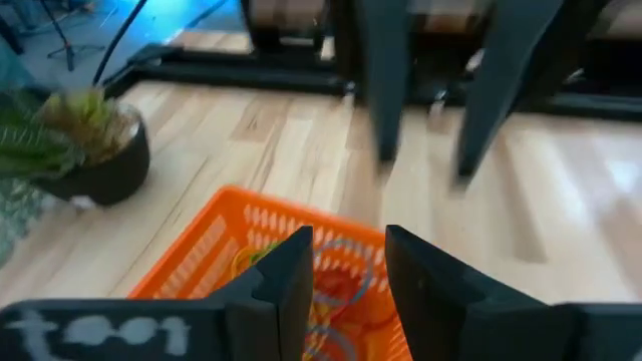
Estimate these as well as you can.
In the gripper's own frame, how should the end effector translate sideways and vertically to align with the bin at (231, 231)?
Left: 7.9cm and down: 6.0cm.
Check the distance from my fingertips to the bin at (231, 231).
15.4cm.
